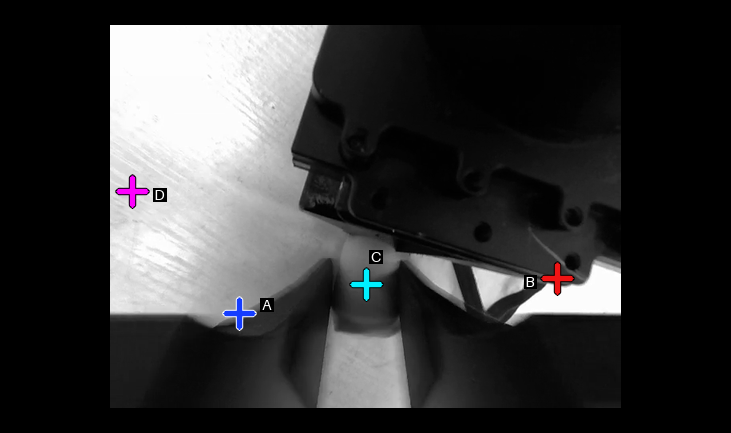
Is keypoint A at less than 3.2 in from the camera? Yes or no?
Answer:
no
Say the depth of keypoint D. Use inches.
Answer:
about 5.0 in
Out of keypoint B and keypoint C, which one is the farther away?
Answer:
keypoint C
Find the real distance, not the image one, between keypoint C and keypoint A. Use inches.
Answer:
about 2.4 in
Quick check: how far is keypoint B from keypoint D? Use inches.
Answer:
about 5.9 in
